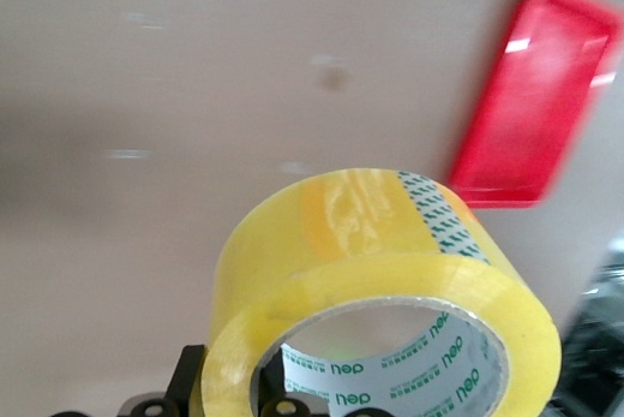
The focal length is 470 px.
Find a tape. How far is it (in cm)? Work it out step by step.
Location: (349, 239)
Opposite edges: (213, 317), (549, 317)
Apparent size = 549 - 213 = 336 px
Real size ≈ 9.4 cm
Depth = focal length · real size / apparent size = 470 · 9.4 / 336 = 13.1 cm
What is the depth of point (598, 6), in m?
0.678
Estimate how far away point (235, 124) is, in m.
0.511
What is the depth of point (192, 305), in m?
0.594
